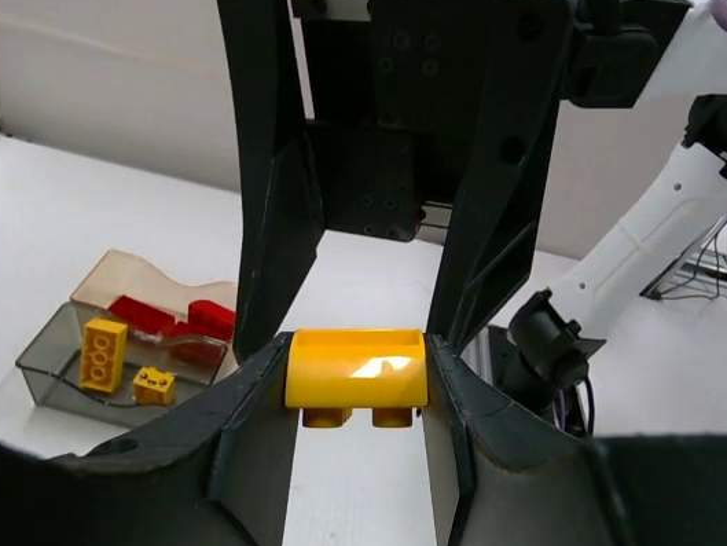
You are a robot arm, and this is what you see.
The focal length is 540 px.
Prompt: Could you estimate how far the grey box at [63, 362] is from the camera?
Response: 52.7 centimetres

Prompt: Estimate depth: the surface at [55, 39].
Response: 73.3 centimetres

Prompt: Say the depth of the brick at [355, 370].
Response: 11.9 centimetres

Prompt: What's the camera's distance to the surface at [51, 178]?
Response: 73.0 centimetres

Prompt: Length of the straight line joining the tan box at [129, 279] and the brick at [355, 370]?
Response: 52.5 centimetres

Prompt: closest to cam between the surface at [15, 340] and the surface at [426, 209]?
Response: The surface at [426, 209]

